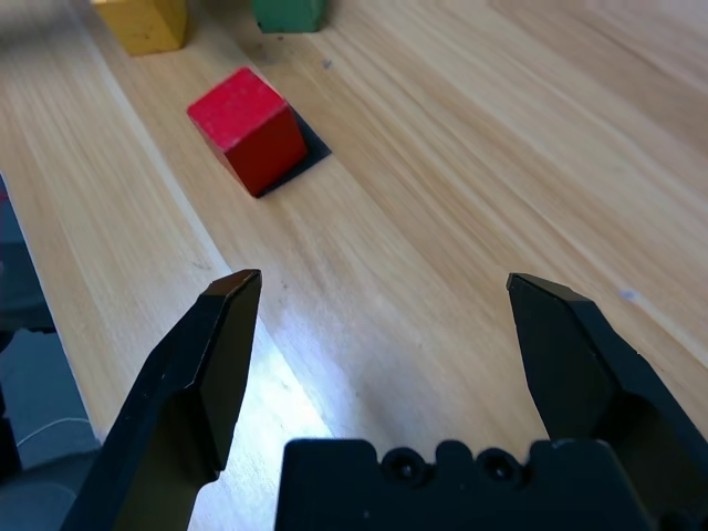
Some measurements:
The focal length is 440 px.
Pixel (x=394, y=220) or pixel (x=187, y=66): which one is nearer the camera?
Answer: pixel (x=394, y=220)
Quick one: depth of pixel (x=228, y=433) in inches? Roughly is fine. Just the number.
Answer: 4
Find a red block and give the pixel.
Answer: (x=246, y=128)
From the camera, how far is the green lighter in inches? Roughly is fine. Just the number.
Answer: not visible
